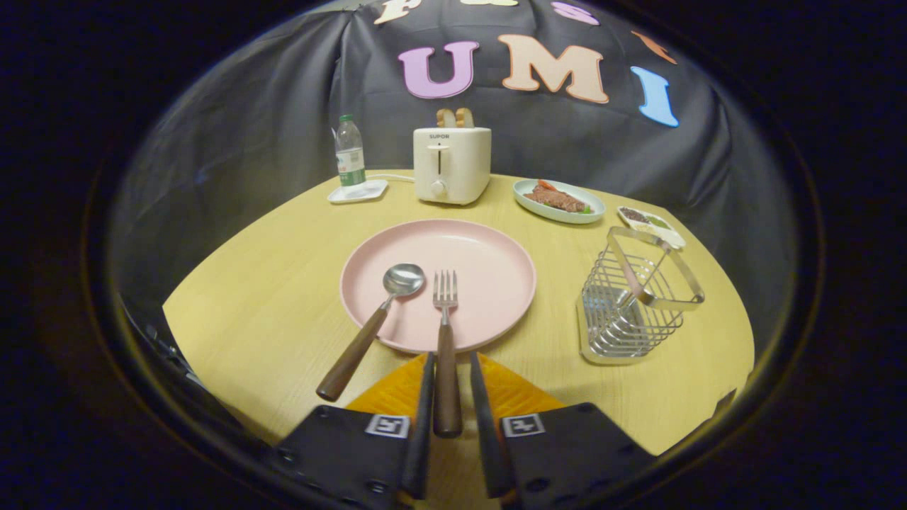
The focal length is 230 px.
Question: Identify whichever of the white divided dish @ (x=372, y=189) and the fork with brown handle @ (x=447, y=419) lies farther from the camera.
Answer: the white divided dish

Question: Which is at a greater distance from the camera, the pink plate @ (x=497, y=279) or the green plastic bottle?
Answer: the green plastic bottle

